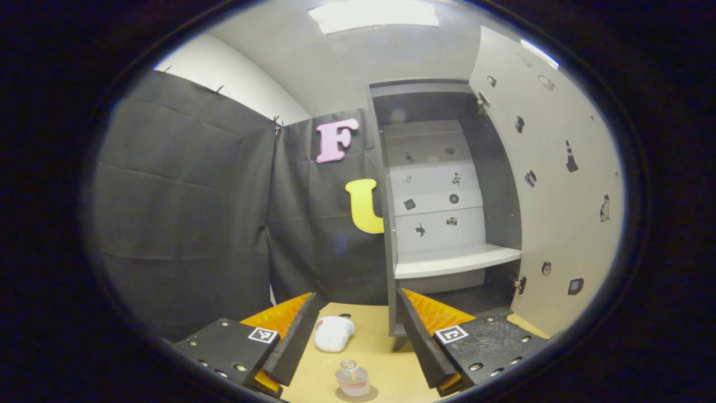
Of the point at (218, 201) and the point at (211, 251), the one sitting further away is the point at (218, 201).
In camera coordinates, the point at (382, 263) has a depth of 84.3 cm.
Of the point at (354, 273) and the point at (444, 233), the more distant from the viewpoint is the point at (354, 273).
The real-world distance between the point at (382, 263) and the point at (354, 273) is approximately 16.5 cm.
